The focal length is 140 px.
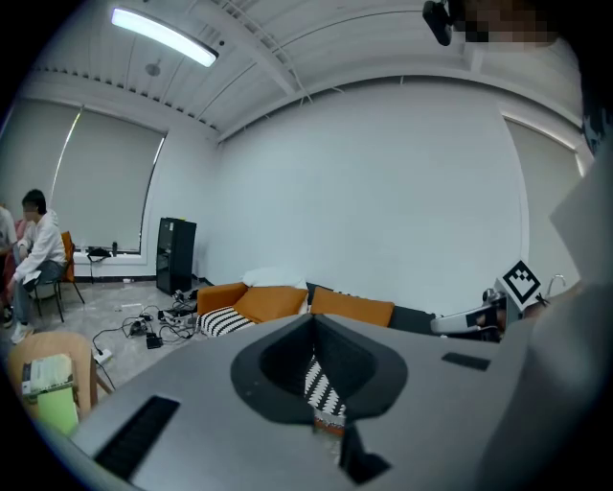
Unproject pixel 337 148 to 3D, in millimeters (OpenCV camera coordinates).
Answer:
(268, -858, 1141)

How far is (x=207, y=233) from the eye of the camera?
7.269 feet

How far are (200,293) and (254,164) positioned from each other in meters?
1.62

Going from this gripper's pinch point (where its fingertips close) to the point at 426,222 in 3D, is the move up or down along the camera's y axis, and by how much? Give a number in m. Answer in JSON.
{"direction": "up", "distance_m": 0.194}

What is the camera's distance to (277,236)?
4.616 feet

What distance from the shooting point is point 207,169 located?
7.109 feet

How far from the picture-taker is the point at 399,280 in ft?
2.84

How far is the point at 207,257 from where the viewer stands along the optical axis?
2.16 m

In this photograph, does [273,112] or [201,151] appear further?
[201,151]

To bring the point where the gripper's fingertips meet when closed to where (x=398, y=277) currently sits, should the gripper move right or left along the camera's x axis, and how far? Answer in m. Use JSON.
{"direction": "right", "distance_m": 0.610}

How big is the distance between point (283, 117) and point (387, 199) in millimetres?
1692

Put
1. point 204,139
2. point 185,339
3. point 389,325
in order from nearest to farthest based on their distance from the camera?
point 389,325 < point 185,339 < point 204,139

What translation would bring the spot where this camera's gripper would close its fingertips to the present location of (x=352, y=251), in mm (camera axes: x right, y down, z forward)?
(328, 4, 933)

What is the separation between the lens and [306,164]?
1293mm

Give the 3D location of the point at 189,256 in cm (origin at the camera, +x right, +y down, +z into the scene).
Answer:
(-168.6, 17.9, 171.9)

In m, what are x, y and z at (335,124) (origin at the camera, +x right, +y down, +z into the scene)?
(0.274, -1.168, 1.158)

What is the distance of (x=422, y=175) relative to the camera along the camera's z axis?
0.81m

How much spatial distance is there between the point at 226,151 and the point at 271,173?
150.6 cm

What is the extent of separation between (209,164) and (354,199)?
2706mm

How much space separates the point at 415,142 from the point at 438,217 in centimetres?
61.2

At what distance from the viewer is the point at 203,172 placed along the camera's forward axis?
6.965ft

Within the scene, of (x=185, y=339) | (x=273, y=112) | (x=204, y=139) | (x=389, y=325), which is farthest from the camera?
(x=204, y=139)

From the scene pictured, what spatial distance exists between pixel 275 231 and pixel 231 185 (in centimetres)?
121.1

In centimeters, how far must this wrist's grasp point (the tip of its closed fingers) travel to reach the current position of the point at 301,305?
97.9

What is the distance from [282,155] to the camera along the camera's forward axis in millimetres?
1456

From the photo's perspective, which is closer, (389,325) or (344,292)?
(389,325)
